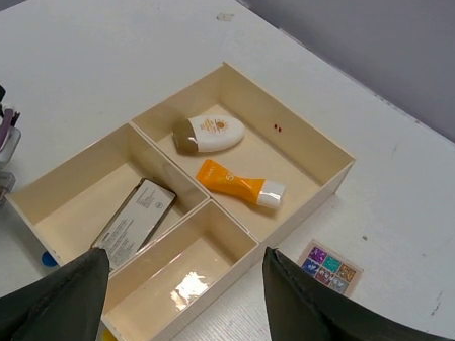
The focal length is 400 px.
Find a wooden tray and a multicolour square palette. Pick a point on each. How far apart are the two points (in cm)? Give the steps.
Wooden tray: at (214, 236), depth ≈ 47.5 cm
Multicolour square palette: at (321, 263), depth ≈ 47.1 cm
Offset across the image ≈ 13.2 cm
Depth offset = 47.5 - 47.1 = 0.4 cm
Total distance = sqrt(offset across the image^2 + depth offset^2) = sqrt(13.2^2 + 0.4^2) = 13.2 cm
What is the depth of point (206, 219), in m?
0.454
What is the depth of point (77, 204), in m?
0.502
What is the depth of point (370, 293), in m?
0.459
